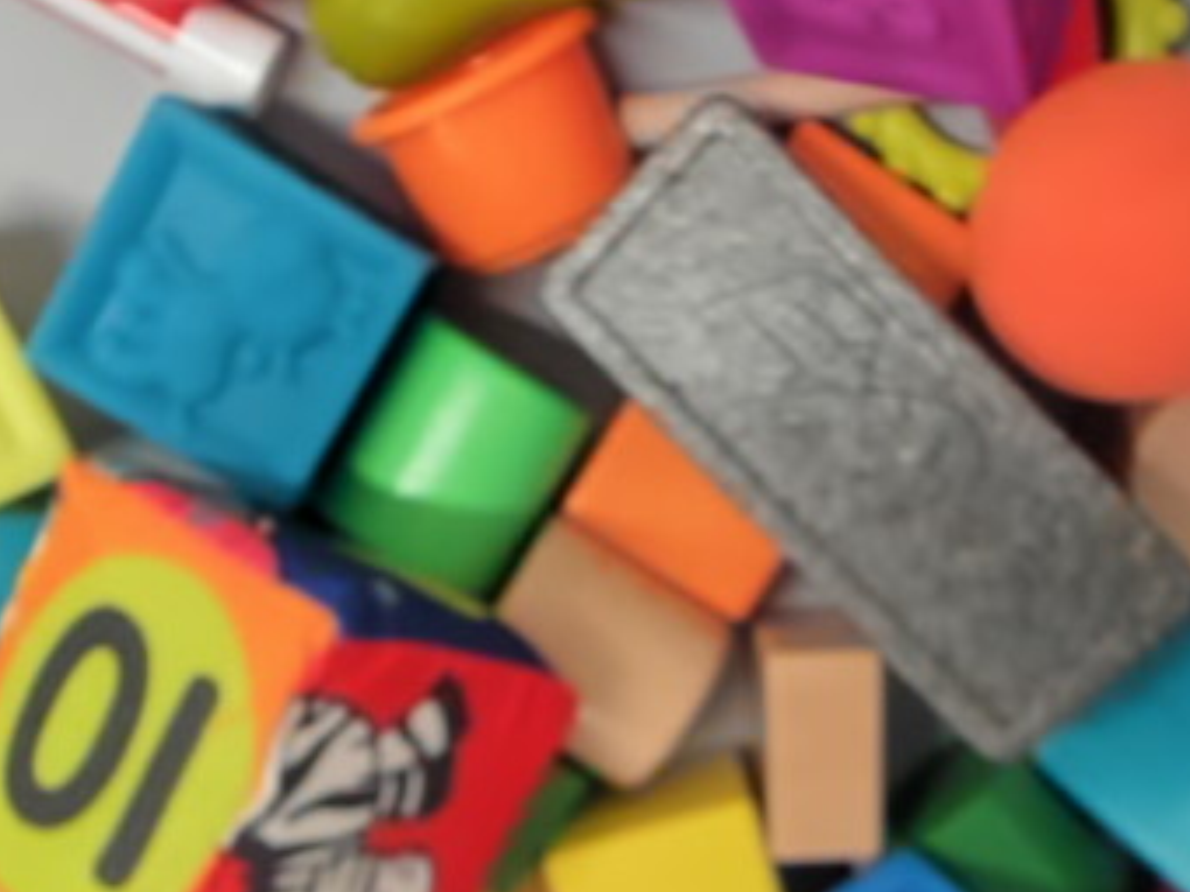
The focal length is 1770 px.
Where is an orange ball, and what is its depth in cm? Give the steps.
Position in the image: (1146, 218)
Edges: (1144, 64), (1144, 400)
Size in pixels = 400 − 64 = 336 px
Actual size ≈ 5.7 cm
Distance = focal length × actual size / size in pixels = 1770 × 5.7 / 336 = 30.0 cm
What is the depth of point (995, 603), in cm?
32.8
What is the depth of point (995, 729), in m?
0.33
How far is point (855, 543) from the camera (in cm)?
33.0
